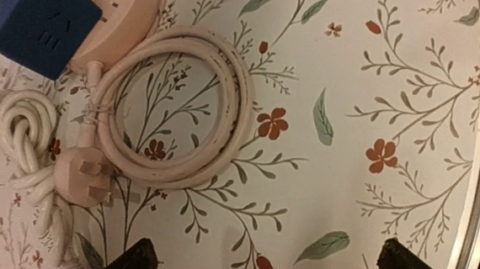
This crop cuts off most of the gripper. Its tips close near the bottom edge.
Q1. Am I supposed to move up or down in my camera frame to point at the blue cube socket?
A1. In the gripper's camera frame, the direction toward the blue cube socket is up.

Q2. How far to the side of the end effector does the blue cube socket lie in mm?
A2. To be in line with the blue cube socket, the fingertips should slide 129 mm left.

Q3. how far in front of the tool tip is the blue cube socket, along the approach
Use mm.
A3. The forward offset of the blue cube socket from the gripper's fingertips along the tool axis is 77 mm.

